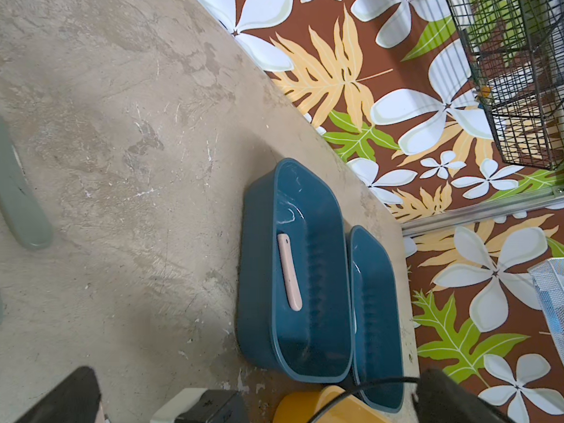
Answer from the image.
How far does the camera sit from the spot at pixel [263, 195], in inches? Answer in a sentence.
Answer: The spot at pixel [263, 195] sits about 15.4in away.
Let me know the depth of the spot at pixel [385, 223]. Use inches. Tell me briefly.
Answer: Roughly 34.0in.
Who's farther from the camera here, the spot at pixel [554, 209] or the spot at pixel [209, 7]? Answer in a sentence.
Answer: The spot at pixel [554, 209] is farther.
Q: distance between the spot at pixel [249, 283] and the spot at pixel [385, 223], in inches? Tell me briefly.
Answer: approx 23.1in
